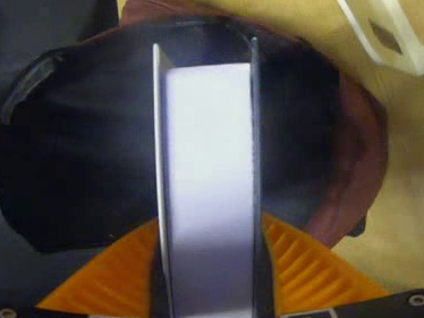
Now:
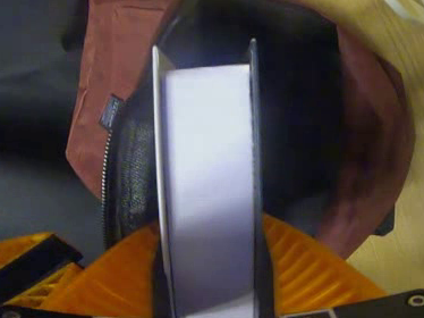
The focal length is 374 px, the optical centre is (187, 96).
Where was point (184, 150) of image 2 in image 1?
moved
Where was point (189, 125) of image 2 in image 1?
moved
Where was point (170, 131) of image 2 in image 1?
moved
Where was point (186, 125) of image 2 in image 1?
moved
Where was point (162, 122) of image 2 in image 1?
moved
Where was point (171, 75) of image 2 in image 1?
moved
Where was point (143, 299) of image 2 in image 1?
on the gripper
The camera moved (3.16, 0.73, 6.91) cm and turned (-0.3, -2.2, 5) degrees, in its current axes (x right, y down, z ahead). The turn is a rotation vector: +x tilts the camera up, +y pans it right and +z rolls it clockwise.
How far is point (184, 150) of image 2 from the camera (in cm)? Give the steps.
Match in image 1: it moved, so can't triangulate
Estimated depth ≈ 12.5 cm
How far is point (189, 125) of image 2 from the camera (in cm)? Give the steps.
Match in image 1: it moved, so can't triangulate
Estimated depth ≈ 12.5 cm
